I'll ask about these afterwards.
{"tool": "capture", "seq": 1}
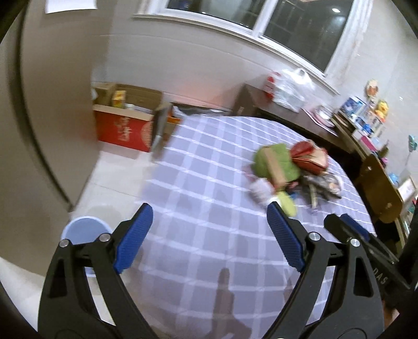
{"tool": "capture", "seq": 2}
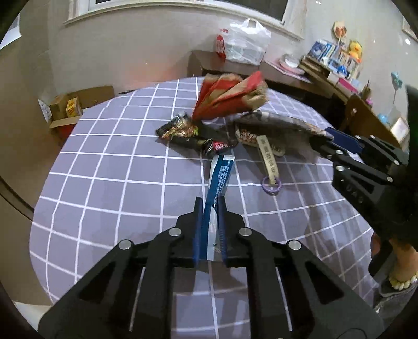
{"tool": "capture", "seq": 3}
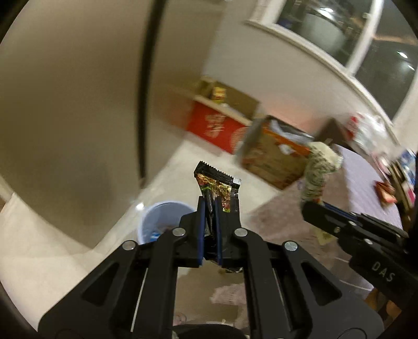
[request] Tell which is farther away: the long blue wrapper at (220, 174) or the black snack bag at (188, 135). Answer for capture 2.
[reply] Looks like the black snack bag.
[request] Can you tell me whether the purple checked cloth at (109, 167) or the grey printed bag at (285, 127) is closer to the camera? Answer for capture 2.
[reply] The purple checked cloth is closest.
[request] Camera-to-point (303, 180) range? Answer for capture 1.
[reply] 9.5 inches or so.
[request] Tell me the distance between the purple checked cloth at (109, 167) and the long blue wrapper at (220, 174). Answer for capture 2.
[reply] Close to 4.6 inches.
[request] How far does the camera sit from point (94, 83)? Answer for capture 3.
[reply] About 9.0 inches.
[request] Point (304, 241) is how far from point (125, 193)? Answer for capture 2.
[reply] The distance is about 7.3 inches.
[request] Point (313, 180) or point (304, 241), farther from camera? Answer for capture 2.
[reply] Point (313, 180) is deeper.
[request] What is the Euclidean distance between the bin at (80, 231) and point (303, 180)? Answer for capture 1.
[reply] Estimated: 31.5 inches.
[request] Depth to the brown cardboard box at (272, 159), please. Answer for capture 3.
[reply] Around 40.1 inches.
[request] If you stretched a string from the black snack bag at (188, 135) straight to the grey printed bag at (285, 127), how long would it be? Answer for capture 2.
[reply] Best guess: 4.4 inches.
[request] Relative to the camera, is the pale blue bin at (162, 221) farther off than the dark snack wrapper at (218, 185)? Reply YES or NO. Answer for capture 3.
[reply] YES
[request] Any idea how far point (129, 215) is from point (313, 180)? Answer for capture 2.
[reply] Roughly 8.9 inches in a straight line.
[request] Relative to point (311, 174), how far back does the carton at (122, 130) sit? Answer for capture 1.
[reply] I'd say 29.0 inches.
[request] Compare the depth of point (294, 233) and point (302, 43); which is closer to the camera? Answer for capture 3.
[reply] I'd say point (294, 233).
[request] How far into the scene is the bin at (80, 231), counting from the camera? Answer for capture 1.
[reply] I'd estimate 18.5 inches.
